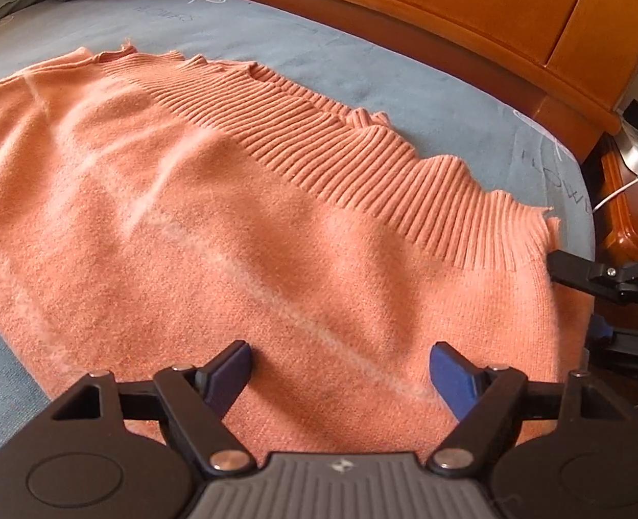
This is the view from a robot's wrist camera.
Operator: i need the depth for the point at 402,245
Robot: 207 millimetres
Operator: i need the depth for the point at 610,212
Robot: 337 millimetres
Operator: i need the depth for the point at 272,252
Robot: 186 millimetres
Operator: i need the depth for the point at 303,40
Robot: 434 millimetres
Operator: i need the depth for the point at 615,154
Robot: 399 millimetres
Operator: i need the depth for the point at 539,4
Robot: 339 millimetres
